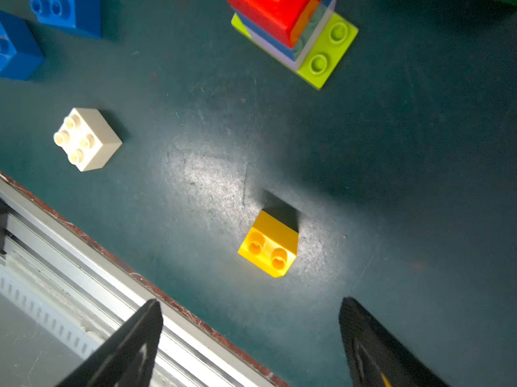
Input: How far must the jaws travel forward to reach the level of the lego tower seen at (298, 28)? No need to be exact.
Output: Something like 0.04 meters.
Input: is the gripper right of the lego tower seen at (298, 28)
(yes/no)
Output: No
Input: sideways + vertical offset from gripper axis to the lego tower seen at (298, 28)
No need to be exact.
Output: Go 0.02 meters to the right and 0.10 meters up.
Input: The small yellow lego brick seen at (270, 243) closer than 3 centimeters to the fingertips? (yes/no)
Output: No
